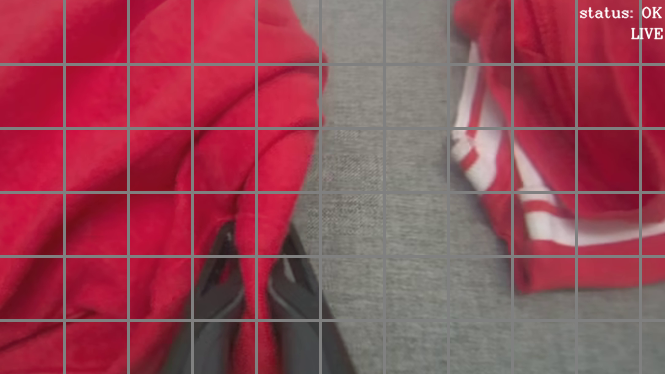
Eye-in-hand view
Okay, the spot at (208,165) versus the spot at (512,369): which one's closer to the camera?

spot at (208,165)

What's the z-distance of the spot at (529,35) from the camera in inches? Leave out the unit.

6

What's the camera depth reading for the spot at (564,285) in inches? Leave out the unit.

5

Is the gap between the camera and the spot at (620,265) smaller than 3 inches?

no

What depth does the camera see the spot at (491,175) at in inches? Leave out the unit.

5

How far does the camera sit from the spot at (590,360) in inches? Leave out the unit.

5

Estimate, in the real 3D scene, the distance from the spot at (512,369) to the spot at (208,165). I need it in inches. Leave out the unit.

4

